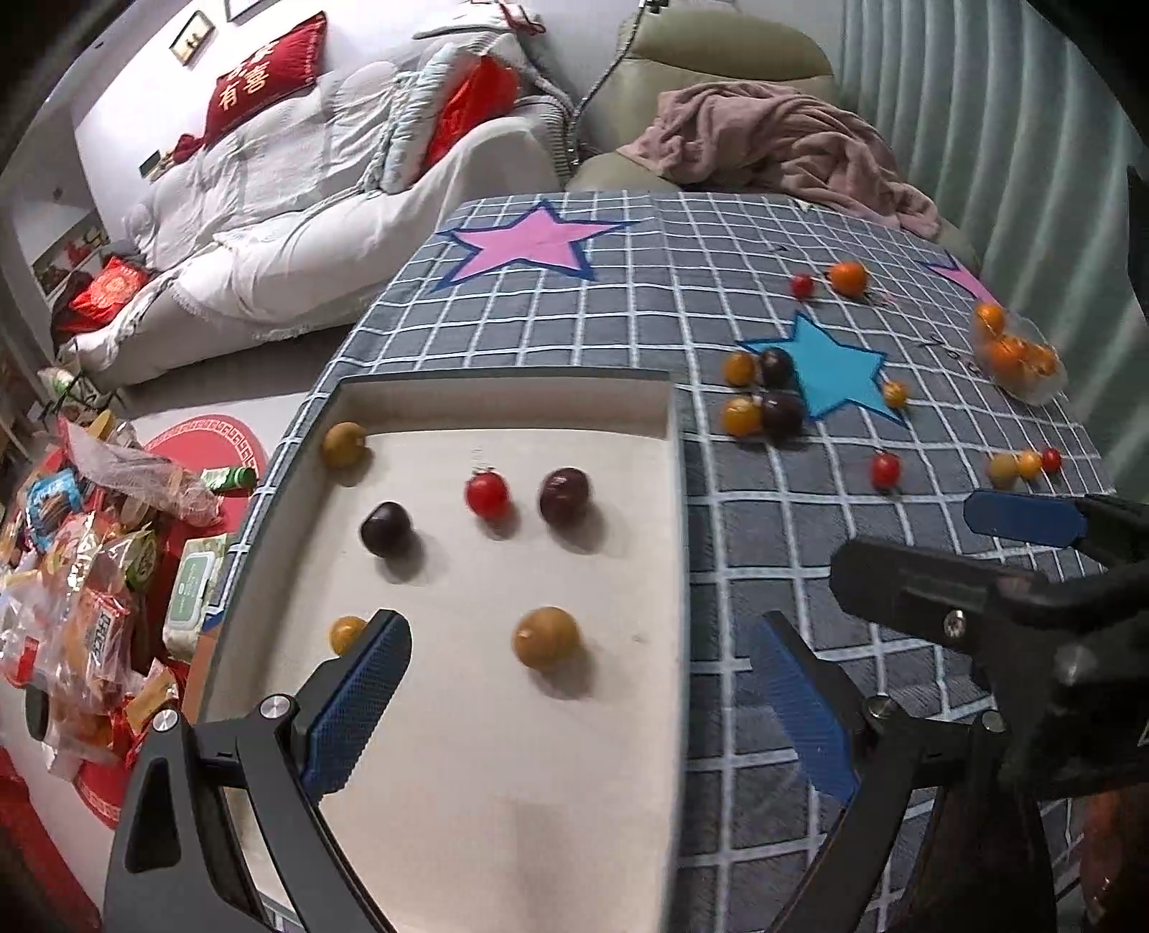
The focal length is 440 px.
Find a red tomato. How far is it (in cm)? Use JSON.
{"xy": [488, 497], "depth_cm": 20.8}
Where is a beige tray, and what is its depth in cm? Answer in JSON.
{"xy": [508, 798], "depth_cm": 14.4}
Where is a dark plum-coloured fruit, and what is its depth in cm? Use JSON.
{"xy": [385, 530], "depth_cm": 19.7}
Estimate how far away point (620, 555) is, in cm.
20.5
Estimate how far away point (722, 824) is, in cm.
13.4
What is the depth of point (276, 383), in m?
1.221
